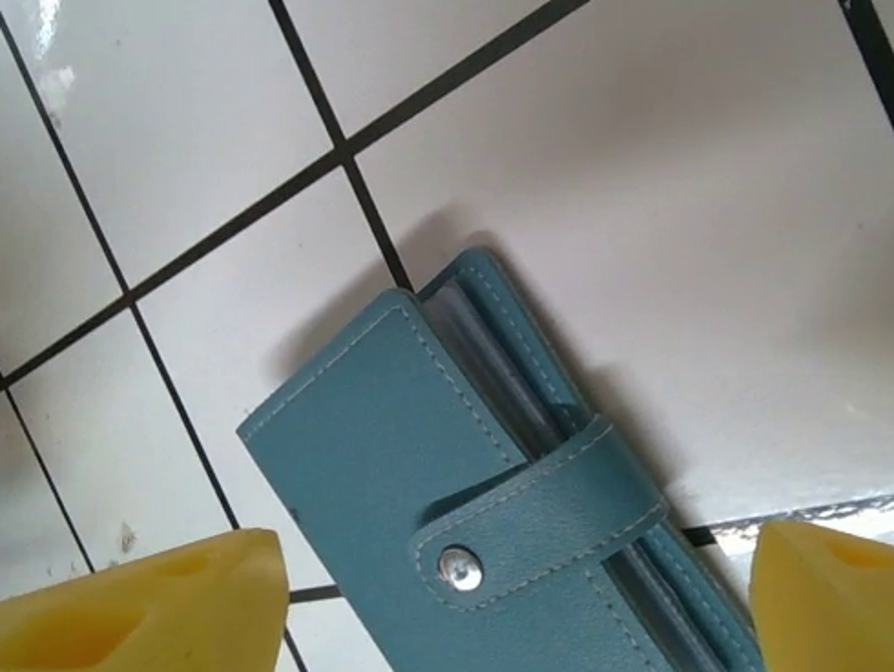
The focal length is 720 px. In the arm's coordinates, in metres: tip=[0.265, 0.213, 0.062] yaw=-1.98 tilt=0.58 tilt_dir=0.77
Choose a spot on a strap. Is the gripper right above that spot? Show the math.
Strap: pixel (548, 493)
Where the gripper would land: (657, 416)
Error right in the picture ≈ -0.015 m
Error up in the picture ≈ -0.012 m
Picture right, in the arm's axes = (cos(yaw), sin(yaw)) = (cos(-1.98), sin(-1.98)) = (-0.398, -0.917)
Picture up, in the arm's axes = (-sin(yaw), cos(yaw)) = (0.917, -0.398)
Move = error right × picture right + error up × picture up = -0.015 × (-0.398, -0.917) + (-0.012) × (0.917, -0.398) = (-0.005, 0.019) m
Goal = tip + move = (0.265, 0.213) + (-0.005, 0.019) = (0.260, 0.232) m
Length of the move = √((-0.005)² + 0.019²) = 0.01965 m
Lined up (within 0.02 m)? 0.01965 < 0.02, so yes
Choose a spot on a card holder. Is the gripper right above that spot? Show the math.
Card holder: pixel (466, 526)
Where the gripper would land: (657, 416)
Error right in the picture ≈ -0.031 m
Error up in the picture ≈ -0.021 m
Picture right, in the arm's axes = (cos(yaw), sin(yaw)) = (cos(-1.98), sin(-1.98)) = (-0.398, -0.917)
Picture up, in the arm's axes = (-sin(yaw), cos(yaw)) = (0.917, -0.398)
Move = error right × picture right + error up × picture up = -0.031 × (-0.398, -0.917) + (-0.021) × (0.917, -0.398) = (-0.007, 0.037) m
Goal = tip + move = (0.265, 0.213) + (-0.007, 0.037) = (0.258, 0.250) m
Length of the move = √((-0.007)² + 0.037²) = 0.038 m
Lined up (within 0.02 m)? 0.038 ≥ 0.02, so no
